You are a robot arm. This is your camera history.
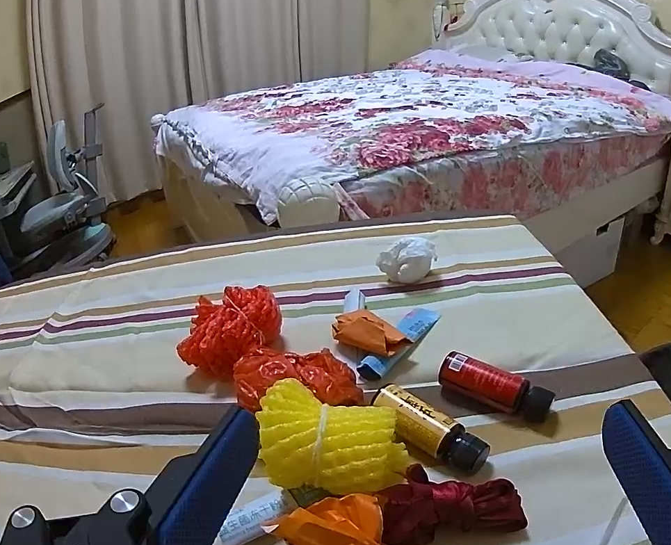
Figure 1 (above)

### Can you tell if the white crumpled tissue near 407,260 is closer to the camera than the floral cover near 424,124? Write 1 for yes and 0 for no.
1

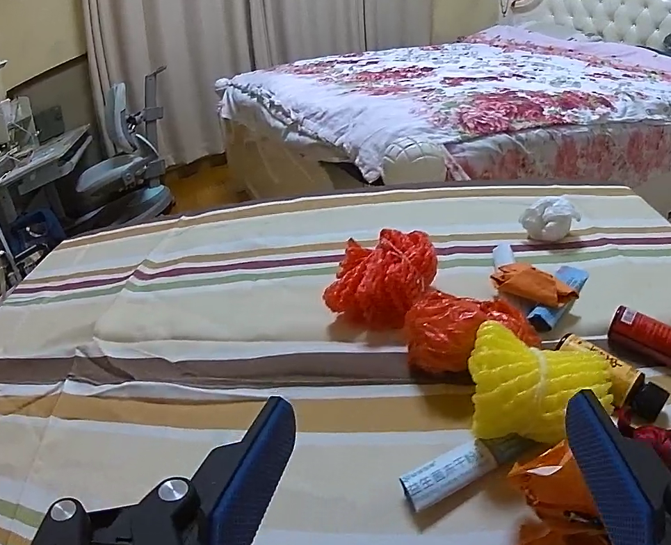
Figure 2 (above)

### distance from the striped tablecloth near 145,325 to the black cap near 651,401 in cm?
36 cm

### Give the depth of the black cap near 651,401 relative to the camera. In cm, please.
17 cm

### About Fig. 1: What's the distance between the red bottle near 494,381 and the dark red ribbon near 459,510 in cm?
9 cm

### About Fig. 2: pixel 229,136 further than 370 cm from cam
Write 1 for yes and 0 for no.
0

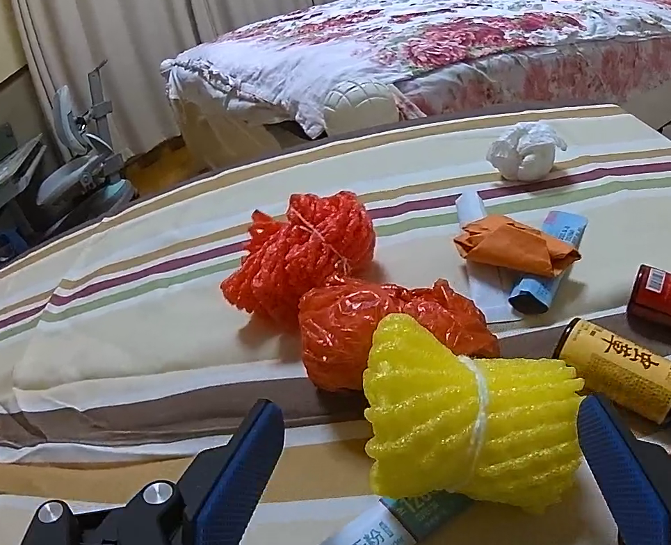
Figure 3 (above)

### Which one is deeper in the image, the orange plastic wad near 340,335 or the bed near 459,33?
the bed

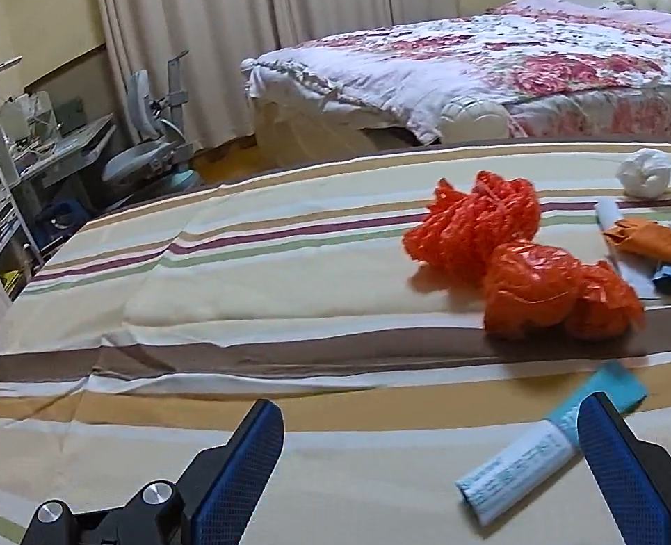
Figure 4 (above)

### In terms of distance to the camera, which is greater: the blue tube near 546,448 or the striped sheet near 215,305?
the striped sheet

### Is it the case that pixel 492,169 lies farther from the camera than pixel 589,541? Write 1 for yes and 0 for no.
1

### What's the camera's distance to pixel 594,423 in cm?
9 cm

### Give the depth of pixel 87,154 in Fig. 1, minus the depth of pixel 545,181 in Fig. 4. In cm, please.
165 cm

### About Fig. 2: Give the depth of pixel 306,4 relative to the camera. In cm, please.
246 cm

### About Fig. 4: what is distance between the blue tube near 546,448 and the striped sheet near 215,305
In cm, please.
21 cm

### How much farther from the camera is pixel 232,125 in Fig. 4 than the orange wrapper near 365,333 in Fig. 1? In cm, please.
240 cm

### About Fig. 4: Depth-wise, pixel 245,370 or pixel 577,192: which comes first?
pixel 245,370

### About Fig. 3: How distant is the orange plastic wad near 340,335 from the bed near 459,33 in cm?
66 cm

